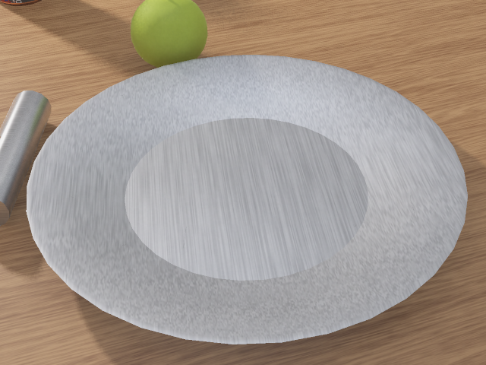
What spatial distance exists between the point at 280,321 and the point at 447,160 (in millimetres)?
163

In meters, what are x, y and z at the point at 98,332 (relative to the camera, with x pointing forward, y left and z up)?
(0.371, 0.076, -0.079)

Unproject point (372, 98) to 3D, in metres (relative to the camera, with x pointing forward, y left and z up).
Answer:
(0.499, -0.092, 0.059)

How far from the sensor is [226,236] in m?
0.418

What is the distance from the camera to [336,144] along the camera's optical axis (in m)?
0.483

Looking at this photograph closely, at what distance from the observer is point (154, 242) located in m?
0.414

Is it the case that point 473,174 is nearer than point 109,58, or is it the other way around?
point 473,174

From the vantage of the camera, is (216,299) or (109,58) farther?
(109,58)

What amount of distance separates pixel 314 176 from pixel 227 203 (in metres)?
0.061

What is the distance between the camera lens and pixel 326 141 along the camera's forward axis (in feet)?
1.594

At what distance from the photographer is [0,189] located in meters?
0.422

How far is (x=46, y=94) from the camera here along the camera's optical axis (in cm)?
54.1

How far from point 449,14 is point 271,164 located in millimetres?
270

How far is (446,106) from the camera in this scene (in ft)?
1.714

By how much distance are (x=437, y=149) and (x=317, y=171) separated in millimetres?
77

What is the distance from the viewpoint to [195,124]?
502 mm

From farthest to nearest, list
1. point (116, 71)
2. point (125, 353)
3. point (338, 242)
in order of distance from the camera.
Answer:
point (116, 71)
point (338, 242)
point (125, 353)

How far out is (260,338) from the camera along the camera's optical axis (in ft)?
1.112

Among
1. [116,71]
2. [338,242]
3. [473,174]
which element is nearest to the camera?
[338,242]

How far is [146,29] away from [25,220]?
17.8 cm

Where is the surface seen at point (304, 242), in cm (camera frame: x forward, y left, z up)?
(41.3, -3.6, -3.5)

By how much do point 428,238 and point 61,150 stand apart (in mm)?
236

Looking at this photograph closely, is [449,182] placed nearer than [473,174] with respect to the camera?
Yes
